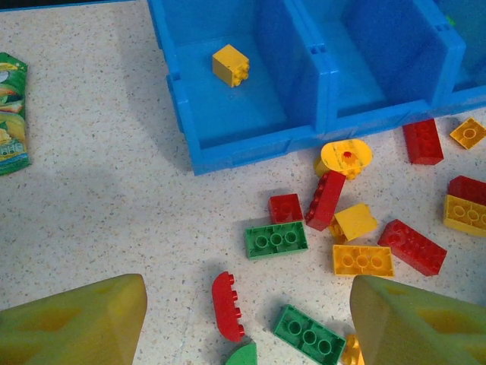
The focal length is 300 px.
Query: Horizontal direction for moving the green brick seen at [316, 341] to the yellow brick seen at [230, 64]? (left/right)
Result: left
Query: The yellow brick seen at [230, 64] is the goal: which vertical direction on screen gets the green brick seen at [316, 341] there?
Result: up
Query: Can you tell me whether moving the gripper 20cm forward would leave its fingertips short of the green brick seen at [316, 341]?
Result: no
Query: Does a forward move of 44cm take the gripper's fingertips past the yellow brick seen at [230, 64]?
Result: yes
